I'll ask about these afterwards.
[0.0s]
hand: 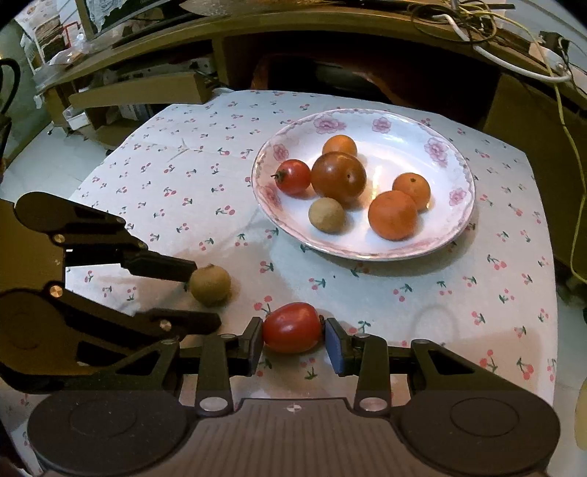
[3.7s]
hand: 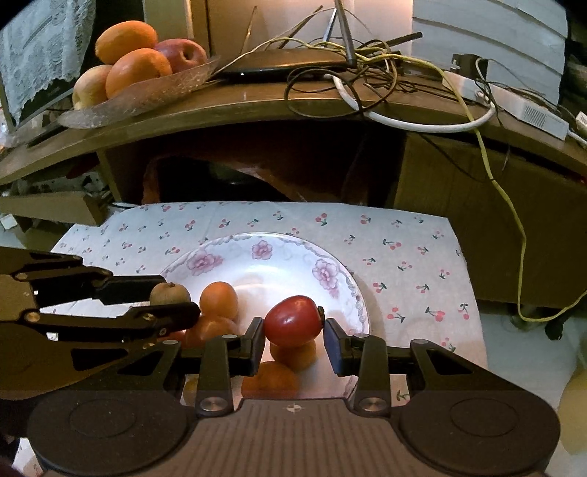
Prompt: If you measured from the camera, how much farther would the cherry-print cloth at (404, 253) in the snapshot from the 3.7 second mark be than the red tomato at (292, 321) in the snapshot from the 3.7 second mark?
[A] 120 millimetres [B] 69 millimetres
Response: [A]

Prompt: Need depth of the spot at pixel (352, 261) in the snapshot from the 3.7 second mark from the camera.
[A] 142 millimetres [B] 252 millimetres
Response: [B]

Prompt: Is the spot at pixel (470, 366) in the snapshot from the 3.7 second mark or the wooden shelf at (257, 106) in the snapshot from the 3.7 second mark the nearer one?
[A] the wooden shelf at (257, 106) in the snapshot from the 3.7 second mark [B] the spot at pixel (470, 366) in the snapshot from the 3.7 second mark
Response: [B]

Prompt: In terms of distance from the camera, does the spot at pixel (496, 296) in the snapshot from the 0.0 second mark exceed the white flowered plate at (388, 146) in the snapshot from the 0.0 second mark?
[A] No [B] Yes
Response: [A]

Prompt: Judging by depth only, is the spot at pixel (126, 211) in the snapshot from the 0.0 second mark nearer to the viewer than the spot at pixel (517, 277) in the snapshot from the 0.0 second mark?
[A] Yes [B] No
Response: [B]

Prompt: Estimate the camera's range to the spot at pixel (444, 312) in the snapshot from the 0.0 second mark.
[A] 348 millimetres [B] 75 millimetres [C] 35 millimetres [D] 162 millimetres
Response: [D]

